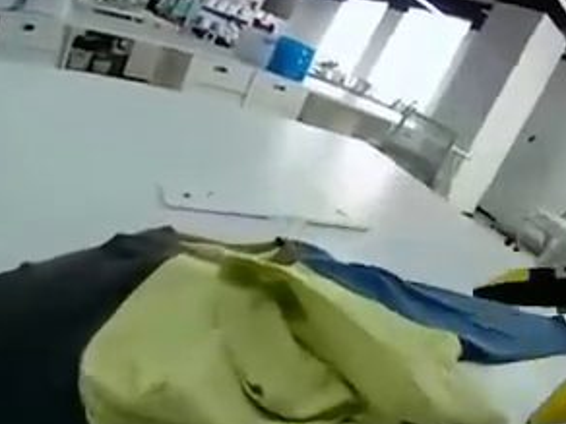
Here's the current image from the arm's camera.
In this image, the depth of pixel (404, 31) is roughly 5.64m.
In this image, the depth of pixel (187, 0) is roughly 5.19m.
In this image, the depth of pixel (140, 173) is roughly 0.47m.
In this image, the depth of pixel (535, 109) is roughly 4.46m.
